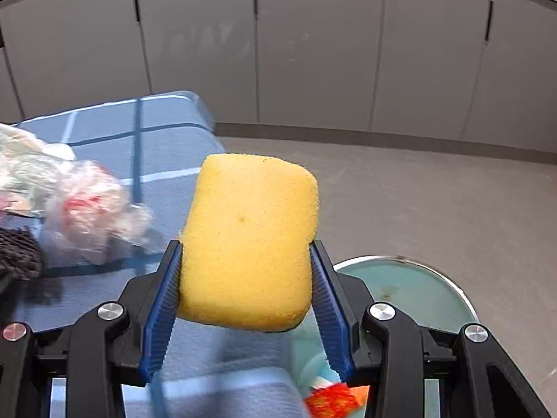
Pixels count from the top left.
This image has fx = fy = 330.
Suppose the round teal bin at x=416, y=288 gets bumped rightward in the photo. Does that move it toward the centre? -> no
If the round teal bin at x=416, y=288 swapped spots with whatever lies at the centre of the frame, would the centre item head left or right? -> right
